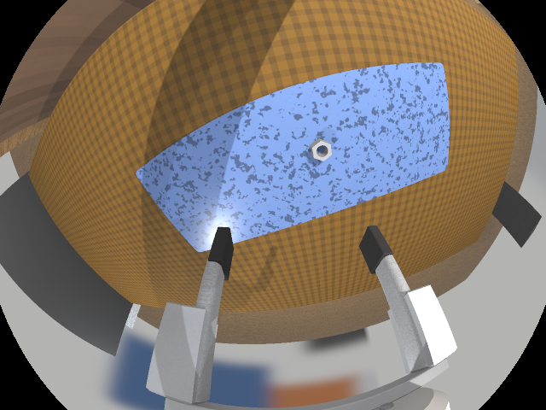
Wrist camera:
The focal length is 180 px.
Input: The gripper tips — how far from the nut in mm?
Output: around 168 millimeters
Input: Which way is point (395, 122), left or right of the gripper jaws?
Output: right
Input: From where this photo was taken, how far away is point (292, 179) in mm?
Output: around 267 millimeters
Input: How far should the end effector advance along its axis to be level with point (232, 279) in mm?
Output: around 167 millimeters
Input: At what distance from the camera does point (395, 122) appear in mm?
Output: around 209 millimeters
